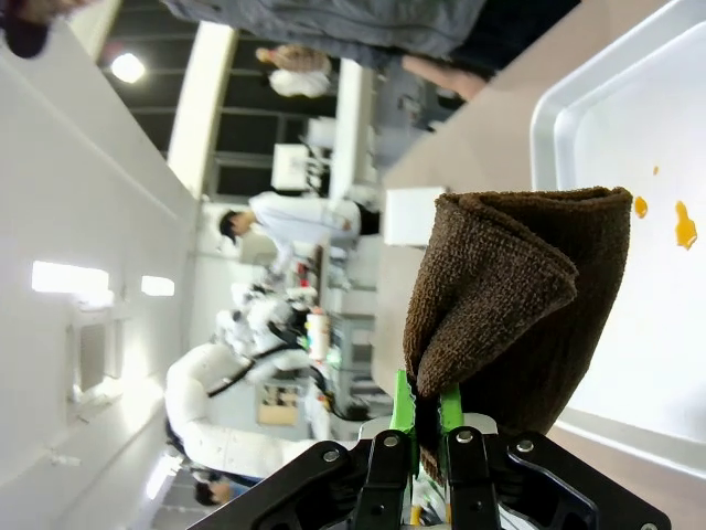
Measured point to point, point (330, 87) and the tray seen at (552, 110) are 4.97m apart.
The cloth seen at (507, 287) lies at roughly 0.11m from the camera.
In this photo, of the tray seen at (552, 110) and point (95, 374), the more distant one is point (95, 374).
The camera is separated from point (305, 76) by 4.68m.
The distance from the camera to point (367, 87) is 1.90m.
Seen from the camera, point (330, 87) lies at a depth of 4.80m.
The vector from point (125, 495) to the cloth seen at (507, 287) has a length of 3.92m.
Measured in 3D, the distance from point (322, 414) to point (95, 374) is 1.77m.
